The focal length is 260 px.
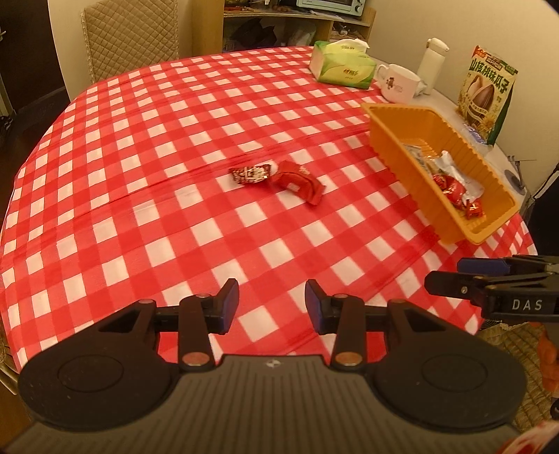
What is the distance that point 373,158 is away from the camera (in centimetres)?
39.1

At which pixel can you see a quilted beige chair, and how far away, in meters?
(130, 35), 0.780 meters

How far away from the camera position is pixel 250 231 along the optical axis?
28.5 centimetres

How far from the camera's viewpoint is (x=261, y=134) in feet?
1.27

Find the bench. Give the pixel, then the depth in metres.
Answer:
(174, 139), 0.362 metres

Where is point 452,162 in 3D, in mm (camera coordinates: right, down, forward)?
(325, -106, 383)

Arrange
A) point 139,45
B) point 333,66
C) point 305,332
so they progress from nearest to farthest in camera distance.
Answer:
point 305,332
point 333,66
point 139,45

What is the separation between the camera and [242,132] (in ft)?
1.27

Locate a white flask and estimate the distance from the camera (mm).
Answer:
(431, 59), 555 mm

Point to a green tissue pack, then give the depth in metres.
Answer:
[342,68], 0.499 metres

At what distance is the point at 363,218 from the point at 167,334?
0.26m

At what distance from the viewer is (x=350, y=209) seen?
1.057ft

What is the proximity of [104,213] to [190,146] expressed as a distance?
0.509 feet

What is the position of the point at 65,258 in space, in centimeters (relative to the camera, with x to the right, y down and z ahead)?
(-24.1, 4.4, 23.0)

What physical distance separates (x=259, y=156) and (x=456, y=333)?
32.5cm

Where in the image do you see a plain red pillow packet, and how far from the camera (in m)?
(297, 180), 0.308 m

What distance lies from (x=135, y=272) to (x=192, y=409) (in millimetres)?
234

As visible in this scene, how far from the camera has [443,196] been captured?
0.887 ft

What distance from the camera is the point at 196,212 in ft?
0.95

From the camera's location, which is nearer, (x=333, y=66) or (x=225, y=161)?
(x=225, y=161)

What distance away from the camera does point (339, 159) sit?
375mm

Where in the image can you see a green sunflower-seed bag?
(487, 94)

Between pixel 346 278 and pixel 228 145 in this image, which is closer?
pixel 346 278
